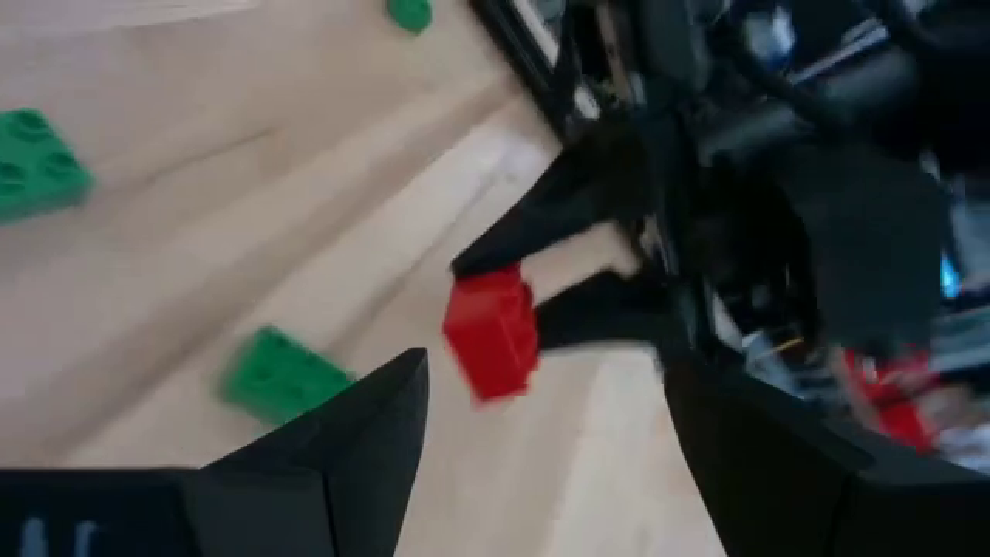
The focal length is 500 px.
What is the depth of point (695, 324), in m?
0.195
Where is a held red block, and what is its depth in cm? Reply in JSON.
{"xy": [492, 331], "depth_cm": 15.3}
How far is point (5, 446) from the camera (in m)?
0.157
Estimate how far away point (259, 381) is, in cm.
20.6
